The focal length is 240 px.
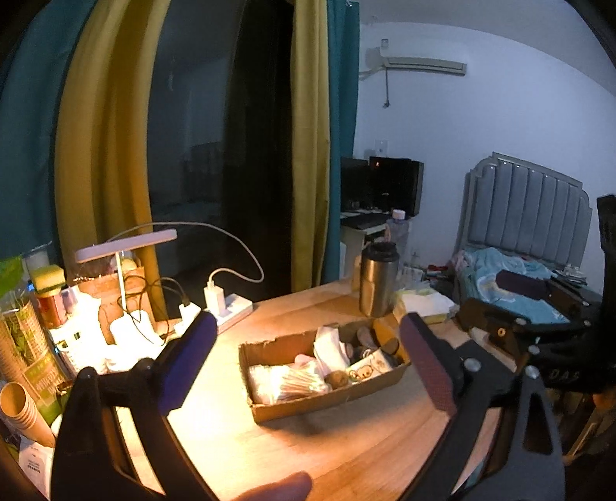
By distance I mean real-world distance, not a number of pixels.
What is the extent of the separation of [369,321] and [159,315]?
0.526 meters

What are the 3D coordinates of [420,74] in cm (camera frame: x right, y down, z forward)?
(103.8, -161.0, 156.8)

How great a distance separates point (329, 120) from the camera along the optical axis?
3.383 ft

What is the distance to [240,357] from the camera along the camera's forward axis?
33.4 centimetres

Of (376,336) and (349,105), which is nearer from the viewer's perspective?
(376,336)

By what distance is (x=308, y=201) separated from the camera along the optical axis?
103.3 cm

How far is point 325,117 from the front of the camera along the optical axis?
0.985 metres

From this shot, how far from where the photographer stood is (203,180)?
83.0cm

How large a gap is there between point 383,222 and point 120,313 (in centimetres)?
143.5

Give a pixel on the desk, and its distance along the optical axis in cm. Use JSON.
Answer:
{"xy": [269, 446], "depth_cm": 24.5}

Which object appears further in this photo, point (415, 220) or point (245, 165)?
point (415, 220)

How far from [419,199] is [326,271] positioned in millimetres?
1108

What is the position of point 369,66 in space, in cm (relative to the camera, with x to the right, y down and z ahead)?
(59.5, -176.4, 173.6)

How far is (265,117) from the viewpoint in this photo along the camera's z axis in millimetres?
1025

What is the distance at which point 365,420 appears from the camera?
11.33 inches

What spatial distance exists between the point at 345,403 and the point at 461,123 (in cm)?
224.1

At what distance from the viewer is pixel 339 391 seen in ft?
0.931

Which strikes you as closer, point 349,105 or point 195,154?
point 195,154
